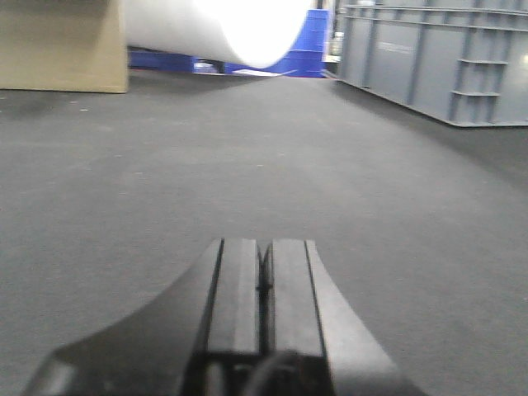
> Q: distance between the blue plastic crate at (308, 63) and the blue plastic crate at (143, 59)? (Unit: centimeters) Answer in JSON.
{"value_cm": 64.0}
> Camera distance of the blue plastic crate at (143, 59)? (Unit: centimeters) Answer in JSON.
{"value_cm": 127.0}
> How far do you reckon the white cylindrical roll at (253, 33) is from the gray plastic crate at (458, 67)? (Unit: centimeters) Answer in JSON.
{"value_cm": 52.9}
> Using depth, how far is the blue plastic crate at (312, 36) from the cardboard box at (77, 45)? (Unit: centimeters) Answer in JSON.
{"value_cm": 92.8}
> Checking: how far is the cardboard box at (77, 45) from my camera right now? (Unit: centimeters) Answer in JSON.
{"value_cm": 90.1}
